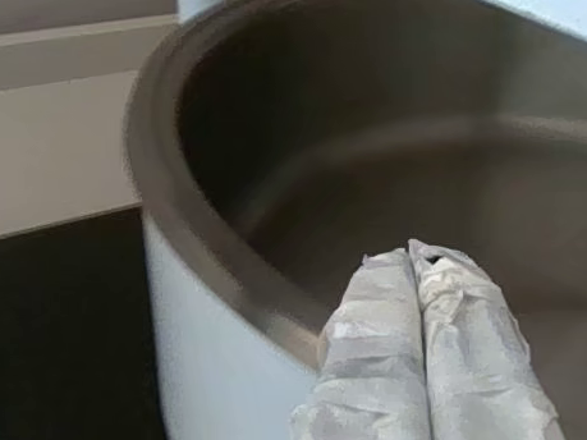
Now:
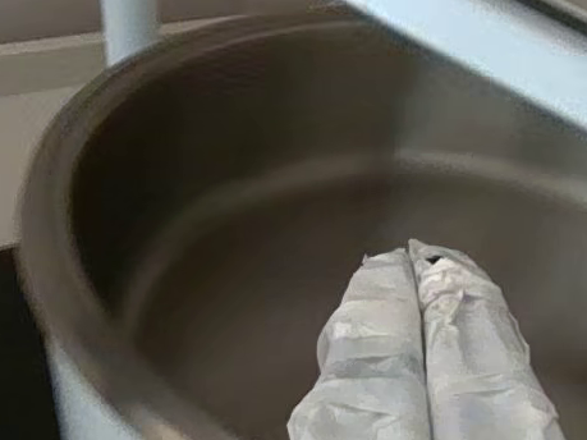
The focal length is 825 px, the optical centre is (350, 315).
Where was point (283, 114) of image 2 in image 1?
[379, 73]
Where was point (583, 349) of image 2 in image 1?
out of view
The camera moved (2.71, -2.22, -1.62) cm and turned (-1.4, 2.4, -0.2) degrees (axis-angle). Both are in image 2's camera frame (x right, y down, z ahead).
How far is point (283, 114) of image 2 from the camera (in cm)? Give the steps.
Match in image 1: (379, 73)
Lens distortion: small
With the camera's turn undone = (379, 73) rotated by (1.4, -2.4, 0.2) degrees = (345, 51)
Parallax in y = 51 - 114 = -63 px
Pixels from centre = 51 - 315 = -264 px
Depth = (focal length · move down - pixels from centre · move ahead) / parallax = (825 · (-2.22) - (-264) · (-1.62)) / (-63) = (-1831.5 - 427.68) / (-63) = -2259.18 / (-63) = 35.9 cm
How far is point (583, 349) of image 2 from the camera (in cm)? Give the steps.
Match in image 1: out of view, so can't triangulate
Estimated depth ≈ 35.6 cm
